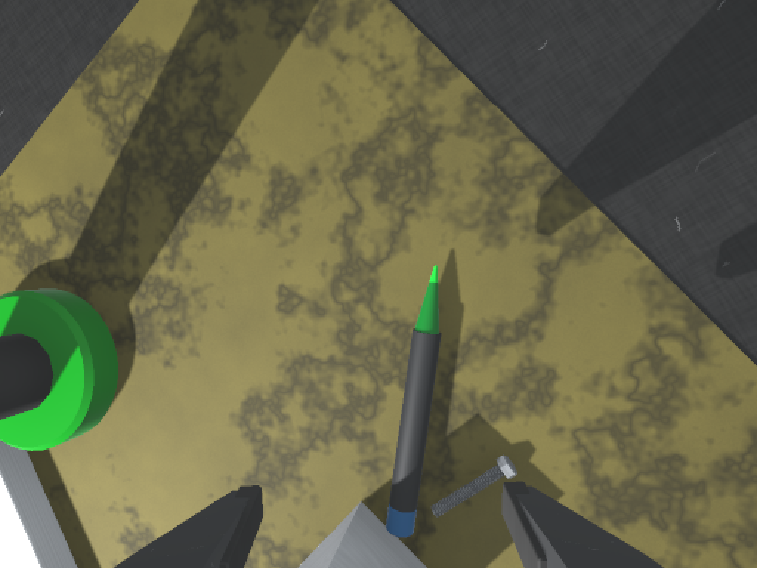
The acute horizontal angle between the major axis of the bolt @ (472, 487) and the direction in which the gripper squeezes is 36°.
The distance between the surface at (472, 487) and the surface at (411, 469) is 3 cm.
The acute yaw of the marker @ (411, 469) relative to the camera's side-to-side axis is 82°.
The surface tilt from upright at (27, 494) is 0°.
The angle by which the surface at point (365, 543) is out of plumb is 0°.
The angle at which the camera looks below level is 77°.
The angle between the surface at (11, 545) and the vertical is 90°.
